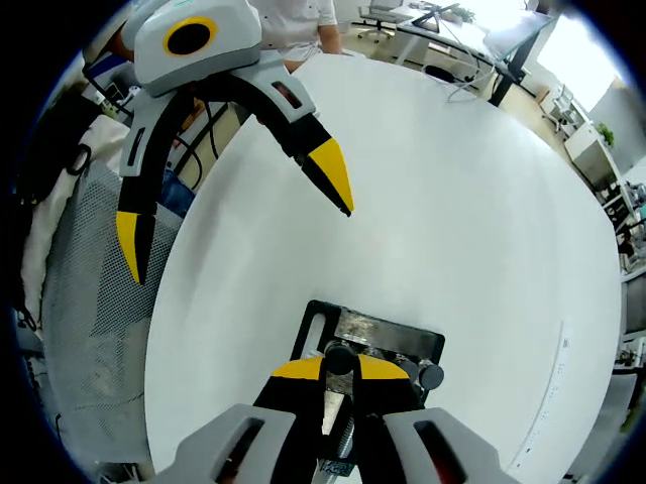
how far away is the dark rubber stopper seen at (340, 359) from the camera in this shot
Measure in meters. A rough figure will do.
around 0.12 m
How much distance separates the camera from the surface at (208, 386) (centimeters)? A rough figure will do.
around 17 cm
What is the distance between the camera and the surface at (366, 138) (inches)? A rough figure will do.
around 10 in
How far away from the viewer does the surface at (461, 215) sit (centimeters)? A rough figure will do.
around 22 cm
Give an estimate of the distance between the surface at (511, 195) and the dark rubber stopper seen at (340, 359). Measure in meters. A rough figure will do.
around 0.33 m
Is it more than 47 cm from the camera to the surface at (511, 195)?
no
